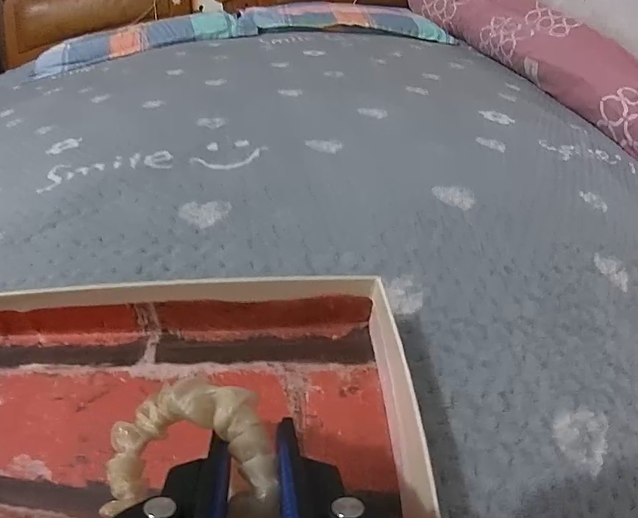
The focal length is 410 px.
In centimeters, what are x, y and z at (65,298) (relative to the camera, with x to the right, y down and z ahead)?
(-13.4, 1.7, 18.6)

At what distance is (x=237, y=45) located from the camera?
92.3 centimetres

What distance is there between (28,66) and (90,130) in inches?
40.38

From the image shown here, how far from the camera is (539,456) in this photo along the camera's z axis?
6.25 inches

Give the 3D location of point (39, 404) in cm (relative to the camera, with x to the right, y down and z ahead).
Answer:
(-14.0, 7.1, 16.1)

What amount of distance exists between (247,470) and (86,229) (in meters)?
0.26

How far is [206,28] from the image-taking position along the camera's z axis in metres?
1.00

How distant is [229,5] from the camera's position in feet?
4.22

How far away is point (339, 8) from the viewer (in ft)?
3.73

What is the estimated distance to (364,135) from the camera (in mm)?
434

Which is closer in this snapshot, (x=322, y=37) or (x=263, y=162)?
(x=263, y=162)

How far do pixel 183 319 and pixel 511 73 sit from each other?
100.7 cm

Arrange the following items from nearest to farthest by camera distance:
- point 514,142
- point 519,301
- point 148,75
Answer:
point 519,301, point 514,142, point 148,75

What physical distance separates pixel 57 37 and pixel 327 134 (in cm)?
141.4

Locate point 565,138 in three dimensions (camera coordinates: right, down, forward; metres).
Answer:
(0.371, -0.190, 0.508)

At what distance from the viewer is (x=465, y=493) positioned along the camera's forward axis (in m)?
0.15

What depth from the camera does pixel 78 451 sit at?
0.15 metres

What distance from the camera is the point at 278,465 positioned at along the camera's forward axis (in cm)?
10.0

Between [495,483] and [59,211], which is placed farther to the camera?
[59,211]

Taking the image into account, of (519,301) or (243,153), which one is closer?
(519,301)

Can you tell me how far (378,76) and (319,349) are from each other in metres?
0.60

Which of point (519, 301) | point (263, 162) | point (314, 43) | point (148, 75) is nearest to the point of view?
point (519, 301)

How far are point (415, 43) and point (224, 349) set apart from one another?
1.11 metres
